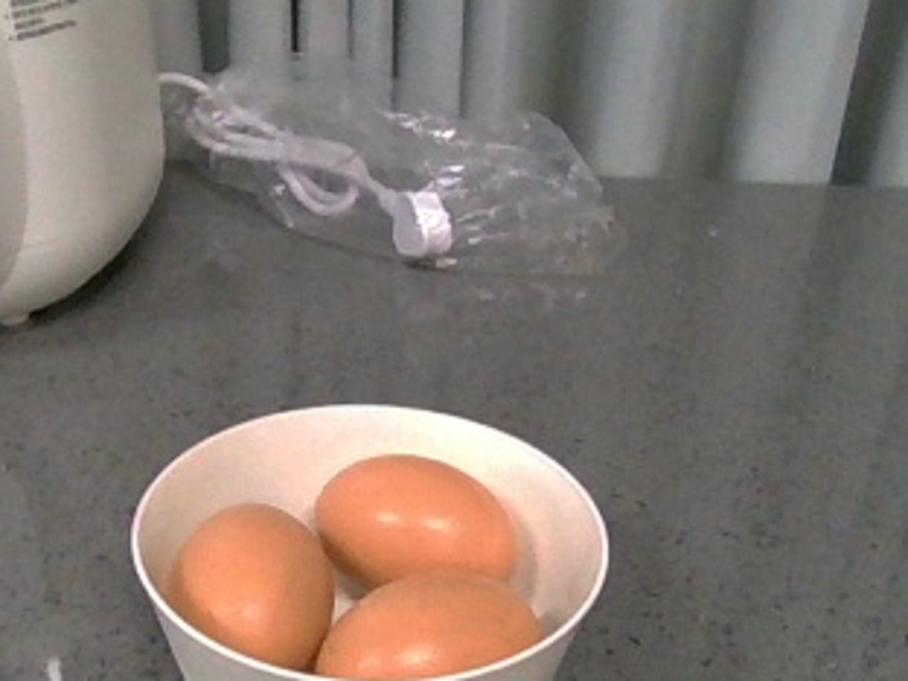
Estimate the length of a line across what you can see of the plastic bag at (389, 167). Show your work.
True size ≈ 7.0 cm
Endpoints: (367, 252), (405, 111)
Size in pixels = √((405 - 367)² + (252 - 111)²) = 146 px
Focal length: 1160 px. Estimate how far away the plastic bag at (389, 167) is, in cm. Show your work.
Distance from the camera = focal length · true size / size in pixels = 1160 · 7.0 / 146 = 55.6 cm
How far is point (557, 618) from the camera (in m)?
0.300
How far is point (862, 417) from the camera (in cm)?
44.4
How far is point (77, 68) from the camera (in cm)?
44.4
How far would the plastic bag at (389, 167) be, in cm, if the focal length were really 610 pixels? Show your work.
Distance from the camera = focal length · true size / size in pixels = 610 · 7.0 / 146 = 29.2 cm
